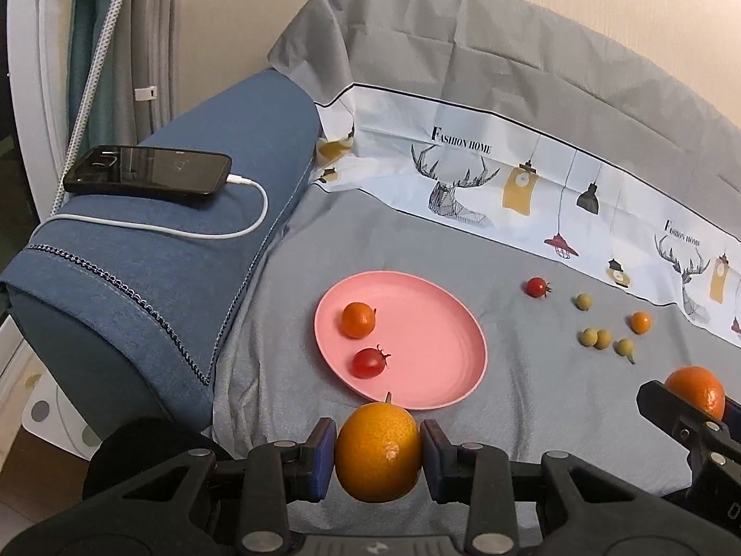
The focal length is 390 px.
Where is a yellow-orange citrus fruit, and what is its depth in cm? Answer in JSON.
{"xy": [377, 452], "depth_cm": 12.6}
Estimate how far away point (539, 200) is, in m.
0.75
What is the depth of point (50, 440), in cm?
63.0
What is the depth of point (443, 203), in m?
0.69
